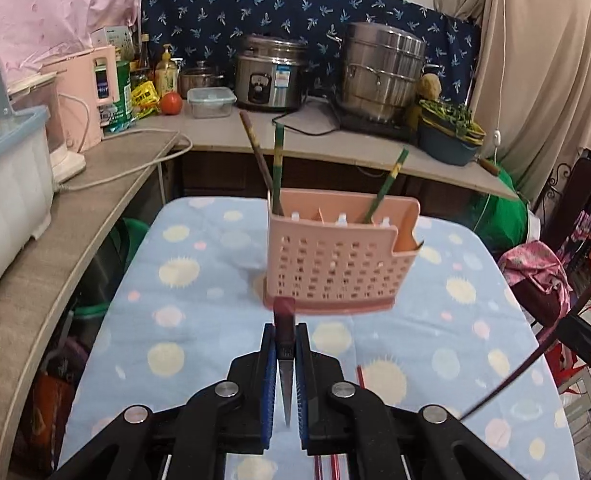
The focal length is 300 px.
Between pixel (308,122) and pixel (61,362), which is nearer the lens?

pixel (61,362)

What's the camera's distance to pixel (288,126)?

around 818 mm

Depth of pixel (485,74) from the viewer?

around 924 mm

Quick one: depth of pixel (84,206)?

around 398 mm

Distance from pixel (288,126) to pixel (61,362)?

around 843 mm

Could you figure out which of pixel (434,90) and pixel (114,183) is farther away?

pixel (434,90)

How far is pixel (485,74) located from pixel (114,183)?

around 1372 mm

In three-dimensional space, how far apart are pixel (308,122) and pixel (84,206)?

around 723 mm

